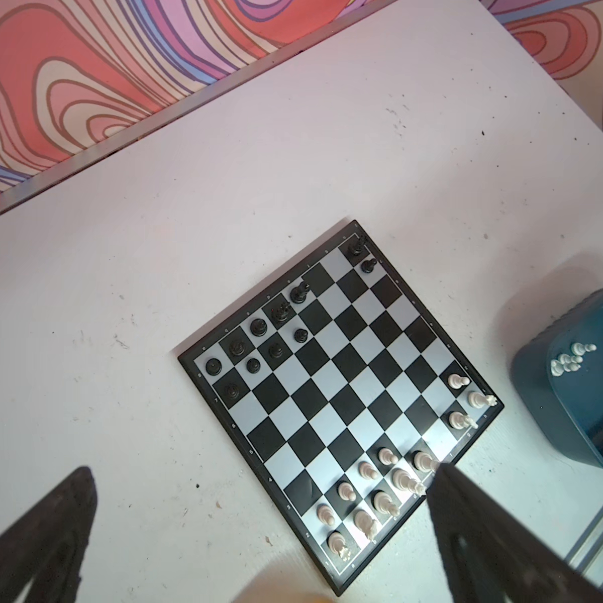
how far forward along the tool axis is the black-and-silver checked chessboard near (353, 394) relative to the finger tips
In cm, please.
About 23.9 centimetres.
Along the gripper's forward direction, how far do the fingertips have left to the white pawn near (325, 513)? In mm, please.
About 154 millimetres.
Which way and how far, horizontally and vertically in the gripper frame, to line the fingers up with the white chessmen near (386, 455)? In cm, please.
Right 14.2 centimetres; down 22.6 centimetres.
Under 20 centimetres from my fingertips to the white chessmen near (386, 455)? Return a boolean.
False
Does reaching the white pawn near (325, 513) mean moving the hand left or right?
Right.
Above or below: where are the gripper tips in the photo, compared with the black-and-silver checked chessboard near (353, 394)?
Below.
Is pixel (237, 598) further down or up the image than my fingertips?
Down.
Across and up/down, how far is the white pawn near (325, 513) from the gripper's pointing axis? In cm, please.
Right 7.1 centimetres; down 25.5 centimetres.
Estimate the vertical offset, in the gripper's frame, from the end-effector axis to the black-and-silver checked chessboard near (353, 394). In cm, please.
Down 18.4 centimetres.
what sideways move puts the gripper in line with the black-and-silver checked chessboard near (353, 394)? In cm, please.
Right 11.2 centimetres.
